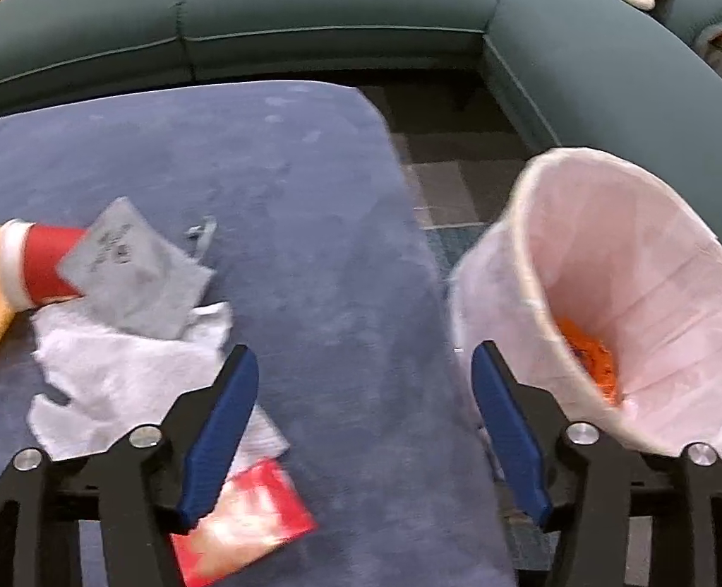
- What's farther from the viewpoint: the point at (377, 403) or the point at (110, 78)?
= point at (110, 78)
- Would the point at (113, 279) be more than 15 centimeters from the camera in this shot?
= Yes
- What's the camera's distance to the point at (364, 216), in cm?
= 35.6
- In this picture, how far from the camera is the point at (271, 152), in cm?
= 38.3
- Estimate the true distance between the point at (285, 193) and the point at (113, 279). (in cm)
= 16.3
